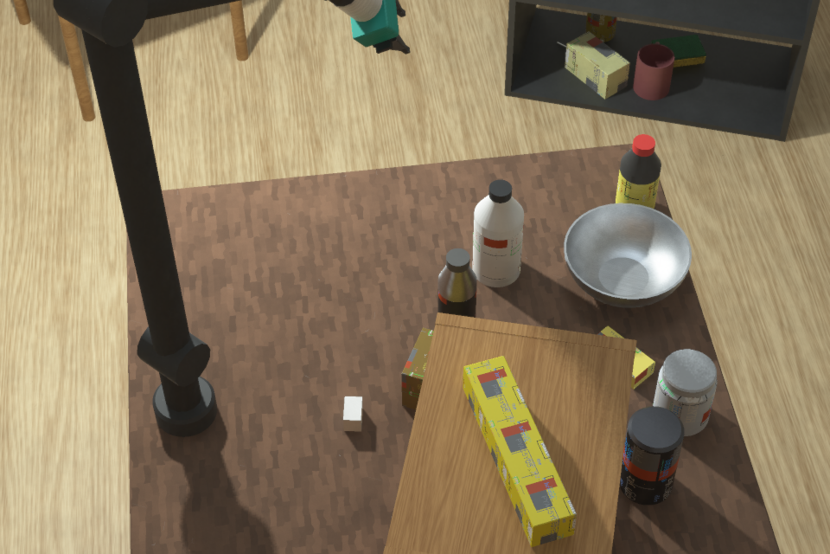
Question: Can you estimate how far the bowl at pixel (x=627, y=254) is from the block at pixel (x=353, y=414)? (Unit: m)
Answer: 0.46 m

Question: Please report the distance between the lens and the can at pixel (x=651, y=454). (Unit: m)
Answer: 1.78 m

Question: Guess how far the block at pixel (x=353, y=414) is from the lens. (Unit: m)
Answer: 1.92 m

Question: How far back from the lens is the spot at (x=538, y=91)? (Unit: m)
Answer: 3.41 m

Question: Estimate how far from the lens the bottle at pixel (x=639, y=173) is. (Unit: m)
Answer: 2.09 m

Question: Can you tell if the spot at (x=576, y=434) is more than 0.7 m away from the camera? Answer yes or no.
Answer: yes

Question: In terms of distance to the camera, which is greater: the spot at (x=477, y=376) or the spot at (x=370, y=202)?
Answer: the spot at (x=370, y=202)

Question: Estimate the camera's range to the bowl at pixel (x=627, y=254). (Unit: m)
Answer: 2.12 m

